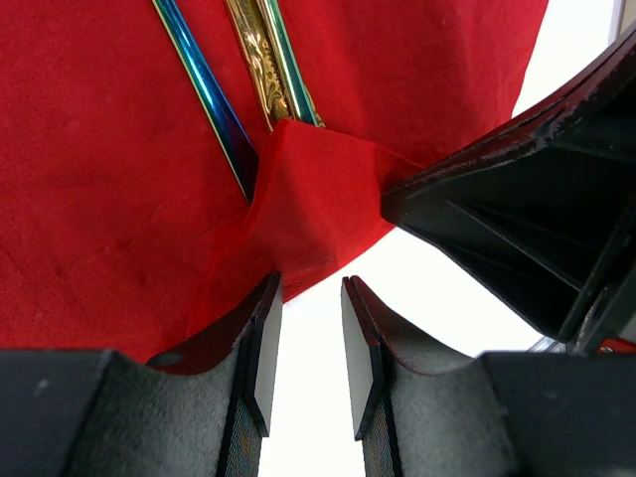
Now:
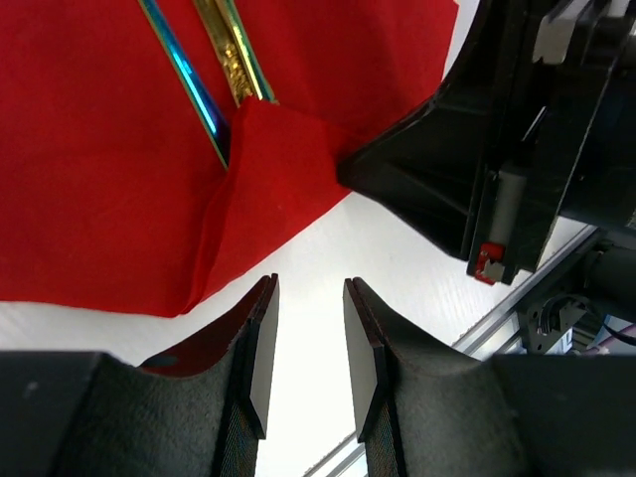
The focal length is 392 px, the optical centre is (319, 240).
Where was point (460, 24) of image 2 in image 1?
[549, 22]
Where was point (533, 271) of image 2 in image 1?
moved
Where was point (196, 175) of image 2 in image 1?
[208, 209]
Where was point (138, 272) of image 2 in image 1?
[128, 331]
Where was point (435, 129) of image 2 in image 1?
[543, 178]
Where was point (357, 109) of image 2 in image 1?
[415, 127]
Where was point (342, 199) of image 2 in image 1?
[385, 235]
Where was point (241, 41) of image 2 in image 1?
[277, 33]
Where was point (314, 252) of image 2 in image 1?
hidden
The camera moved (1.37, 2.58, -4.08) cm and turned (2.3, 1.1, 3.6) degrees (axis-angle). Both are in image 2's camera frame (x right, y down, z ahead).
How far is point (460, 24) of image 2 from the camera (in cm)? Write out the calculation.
In image 1: (549, 22)
Lens distortion: small
Corrected for the turn = (549, 22) rotated by (-2.3, -1.1, -3.6) degrees = (521, 31)
Parallax in x = 521 - 460 = 61 px
Pixels from centre = 521 - 319 = 202 px
Depth = (focal length * move right - pixels from centre * move ahead) / parallax = (392 * 1.37 - 202 * (-4.08)) / 61 = (537.04 - (-824.16)) / 61 = 1361.2 / 61 = 22.3 cm
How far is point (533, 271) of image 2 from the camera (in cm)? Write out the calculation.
In image 1: it moved, so can't triangulate
Estimated depth ≈ 13.2 cm
